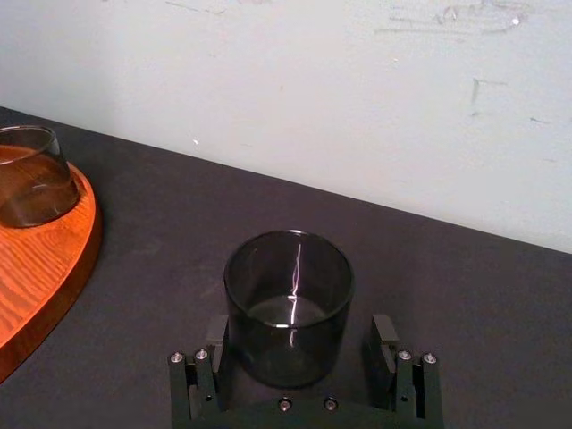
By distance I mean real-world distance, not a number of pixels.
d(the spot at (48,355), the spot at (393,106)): 30.5 cm
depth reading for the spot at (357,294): 25.6 cm
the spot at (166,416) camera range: 18.3 cm
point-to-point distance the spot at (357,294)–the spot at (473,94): 17.7 cm
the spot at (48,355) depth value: 20.8 cm
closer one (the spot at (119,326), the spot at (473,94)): the spot at (119,326)
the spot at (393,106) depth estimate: 29.6 cm
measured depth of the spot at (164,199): 34.1 cm
